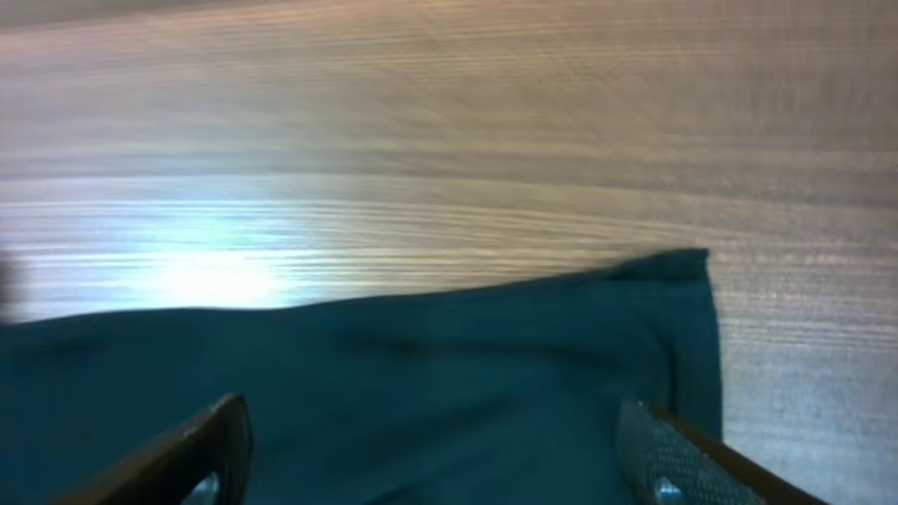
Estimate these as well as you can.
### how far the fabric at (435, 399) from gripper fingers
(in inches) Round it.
The distance separating the fabric at (435, 399) from the fingertips is 4 in.

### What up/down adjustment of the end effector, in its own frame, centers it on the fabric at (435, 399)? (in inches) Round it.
The up/down move of the end effector in its own frame that lines it up with the fabric at (435, 399) is 3 in down.

